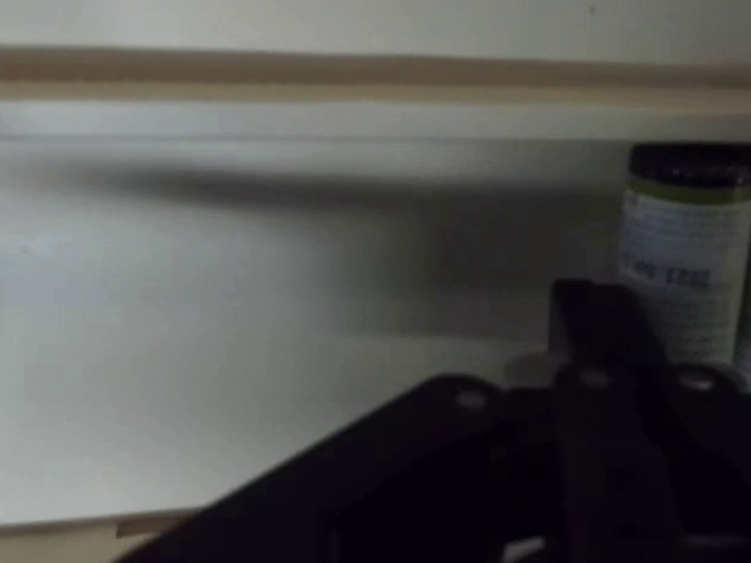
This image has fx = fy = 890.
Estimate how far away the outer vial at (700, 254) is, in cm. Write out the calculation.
Actual span: about 2.2 cm
Edge pixels: (621, 244), (746, 260)
Apparent span = sqrt((746 - 621)^2 + (260 - 244)^2) = 126 px
Depth = focal length * actual span / apparent span = 890 * 2.2 / 126 = 15.5 cm
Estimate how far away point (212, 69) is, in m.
0.151
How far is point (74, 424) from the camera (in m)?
0.166
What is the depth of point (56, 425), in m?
0.165
